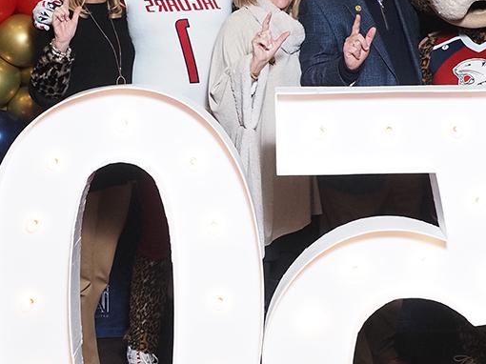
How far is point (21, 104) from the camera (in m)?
3.00
